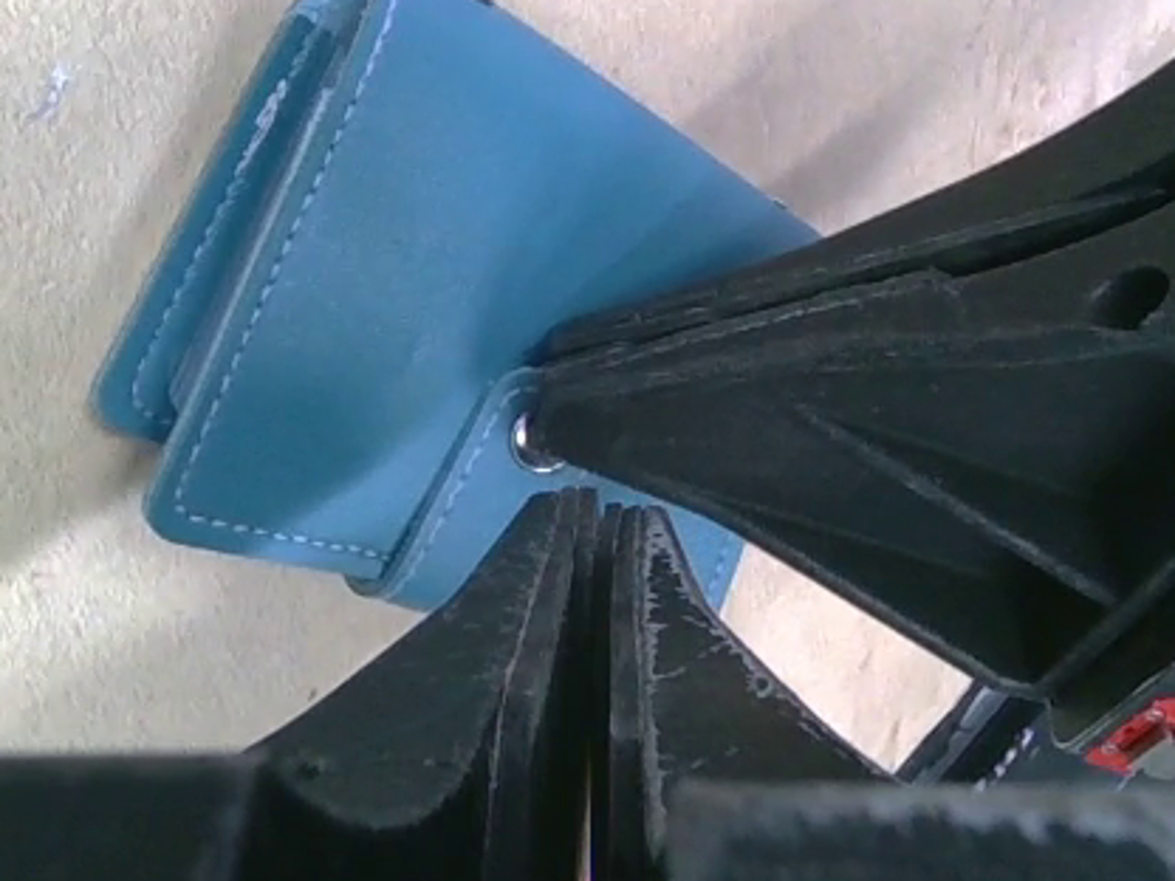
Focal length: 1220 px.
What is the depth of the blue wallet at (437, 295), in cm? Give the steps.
Real size ≈ 8.0 cm
Edge pixels: (268, 558), (583, 70)
Size in pixels = √((583 - 268)² + (558 - 70)²) = 581 px
Depth = focal length · real size / size in pixels = 1220 · 8.0 / 581 = 16.8 cm
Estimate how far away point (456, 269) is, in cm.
16.8
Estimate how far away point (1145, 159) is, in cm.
14.3
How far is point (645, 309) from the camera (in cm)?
17.2
